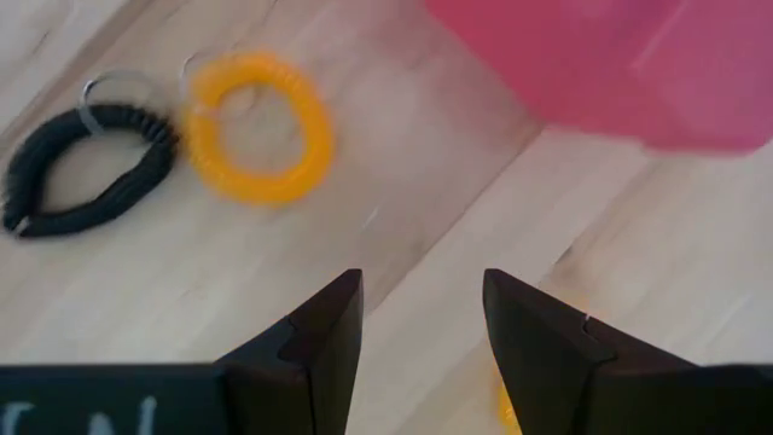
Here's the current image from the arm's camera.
Operator: where's the black spring keychain at pixel (30, 222) from the tool tip, lateral vertical and depth
Give it in centimeters. Positive means right and up and forward.
Robot: [-13.1, 1.0, 2.6]
Operator: How far left/right, up/down and in/out from the fingertips is the orange keychain at pixel (237, 71) (centimeters)? Positive means right and up and forward.
Robot: [-6.4, 5.8, 4.9]
